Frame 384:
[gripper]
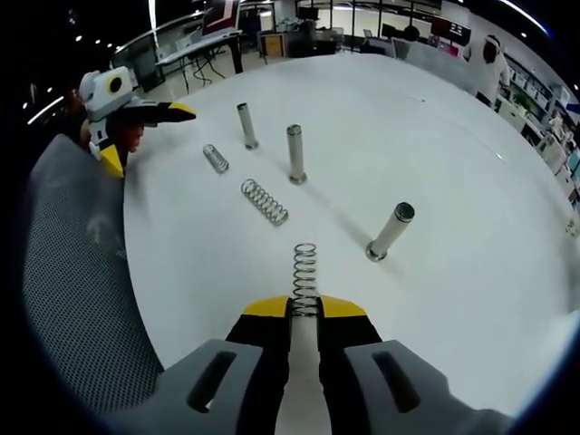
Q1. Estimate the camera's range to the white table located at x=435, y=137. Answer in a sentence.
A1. The z-distance from the camera to the white table located at x=435, y=137 is 228 millimeters.

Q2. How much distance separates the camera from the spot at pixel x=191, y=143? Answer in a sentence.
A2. The distance from the camera to the spot at pixel x=191, y=143 comes out to 246 millimeters.

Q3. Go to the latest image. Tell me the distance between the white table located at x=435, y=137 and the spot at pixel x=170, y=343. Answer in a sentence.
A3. The vector from the white table located at x=435, y=137 to the spot at pixel x=170, y=343 has a length of 410 millimeters.

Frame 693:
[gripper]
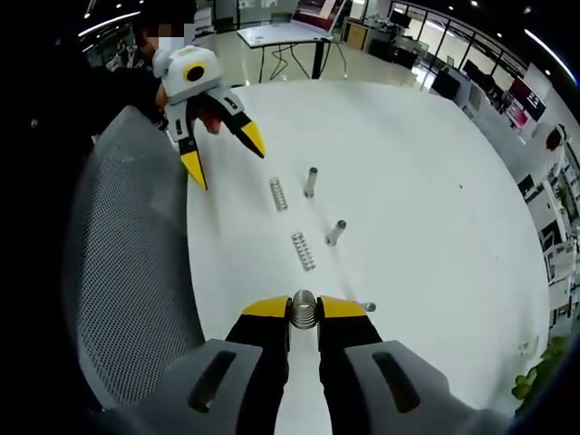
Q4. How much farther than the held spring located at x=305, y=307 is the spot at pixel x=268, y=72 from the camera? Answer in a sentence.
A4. The front-to-back separation from the held spring located at x=305, y=307 back to the spot at pixel x=268, y=72 is 1801 millimeters.

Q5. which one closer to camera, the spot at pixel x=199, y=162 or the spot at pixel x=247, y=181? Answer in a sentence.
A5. Of the spot at pixel x=199, y=162 and the spot at pixel x=247, y=181, the one in front from the camera's view is the spot at pixel x=199, y=162.

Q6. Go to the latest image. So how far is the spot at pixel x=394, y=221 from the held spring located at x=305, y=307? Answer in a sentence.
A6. The segment joining the spot at pixel x=394, y=221 and the held spring located at x=305, y=307 has a length of 240 millimeters.

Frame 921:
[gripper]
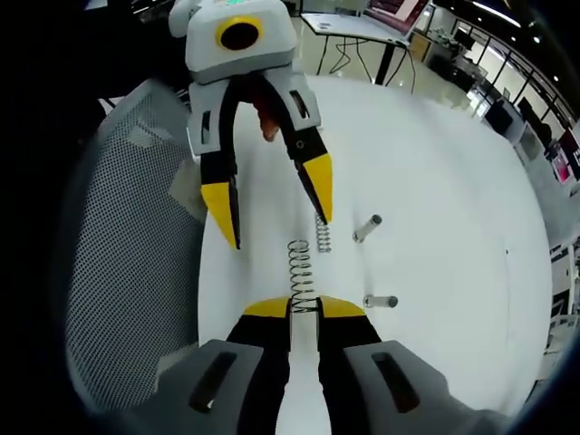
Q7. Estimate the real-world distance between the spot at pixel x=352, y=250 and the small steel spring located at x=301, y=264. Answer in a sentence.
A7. The 3D distance between the spot at pixel x=352, y=250 and the small steel spring located at x=301, y=264 comes to 65 millimeters.

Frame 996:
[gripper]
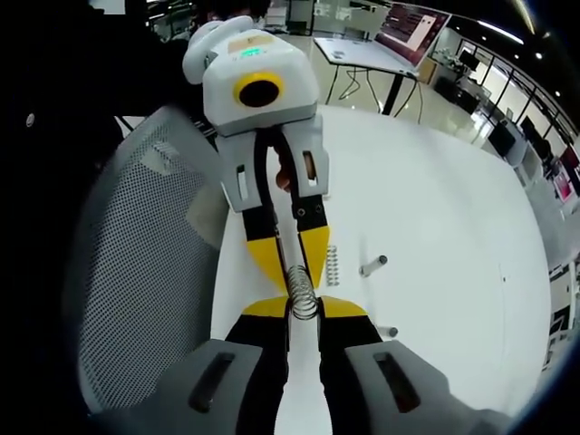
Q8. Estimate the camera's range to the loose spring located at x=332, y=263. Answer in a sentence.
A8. Measured from the camera, the loose spring located at x=332, y=263 is 247 millimeters away.

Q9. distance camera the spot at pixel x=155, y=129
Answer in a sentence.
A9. The distance from the camera to the spot at pixel x=155, y=129 comes out to 169 millimeters.

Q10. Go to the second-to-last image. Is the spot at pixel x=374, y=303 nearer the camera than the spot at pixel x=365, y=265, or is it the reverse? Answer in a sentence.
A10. The nearer to the camera, of the spot at pixel x=374, y=303 and the spot at pixel x=365, y=265, is the spot at pixel x=374, y=303.

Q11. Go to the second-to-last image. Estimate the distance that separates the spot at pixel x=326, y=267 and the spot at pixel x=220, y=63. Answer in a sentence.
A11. The 3D distance between the spot at pixel x=326, y=267 and the spot at pixel x=220, y=63 comes to 222 millimeters.

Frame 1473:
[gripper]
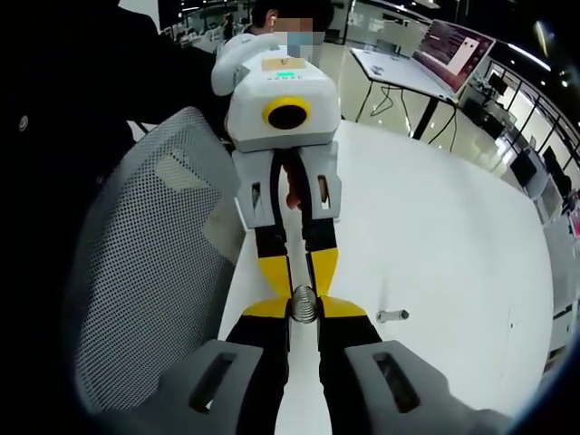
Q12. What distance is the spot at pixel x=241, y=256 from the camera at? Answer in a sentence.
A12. The picture puts the spot at pixel x=241, y=256 at a depth of 246 millimeters.

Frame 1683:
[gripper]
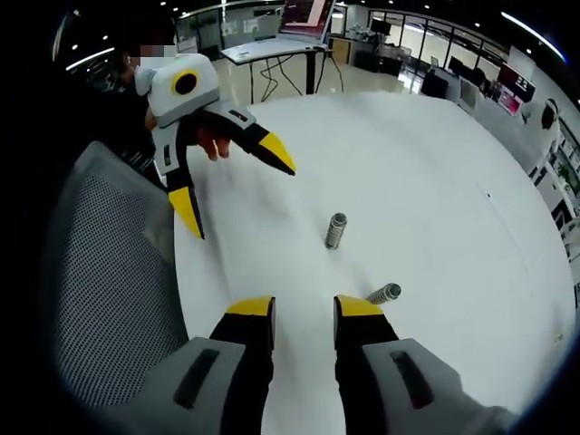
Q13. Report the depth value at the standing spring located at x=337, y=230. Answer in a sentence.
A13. The depth of the standing spring located at x=337, y=230 is 188 millimeters.

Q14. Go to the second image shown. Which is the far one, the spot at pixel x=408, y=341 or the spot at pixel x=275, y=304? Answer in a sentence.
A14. As for the spot at pixel x=408, y=341 and the spot at pixel x=275, y=304, the farther away is the spot at pixel x=408, y=341.

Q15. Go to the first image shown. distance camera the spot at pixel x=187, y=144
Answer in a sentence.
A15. The distance from the camera to the spot at pixel x=187, y=144 comes out to 246 millimeters.

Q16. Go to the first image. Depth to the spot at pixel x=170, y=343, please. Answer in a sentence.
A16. Seen from the camera, the spot at pixel x=170, y=343 lies at a depth of 100 millimeters.

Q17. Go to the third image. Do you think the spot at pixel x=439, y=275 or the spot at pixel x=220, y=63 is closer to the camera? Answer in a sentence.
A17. Comparing how far the spot at pixel x=439, y=275 and the spot at pixel x=220, y=63 are from the camera, the nearer is the spot at pixel x=220, y=63.

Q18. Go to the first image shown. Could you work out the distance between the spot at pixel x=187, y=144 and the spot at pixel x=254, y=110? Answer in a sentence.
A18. The actual distance between the spot at pixel x=187, y=144 and the spot at pixel x=254, y=110 is close to 125 millimeters.

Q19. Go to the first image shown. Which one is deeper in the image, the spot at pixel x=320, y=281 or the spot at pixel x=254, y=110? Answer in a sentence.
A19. Out of the spot at pixel x=254, y=110 and the spot at pixel x=320, y=281, the one further from the camera is the spot at pixel x=254, y=110.

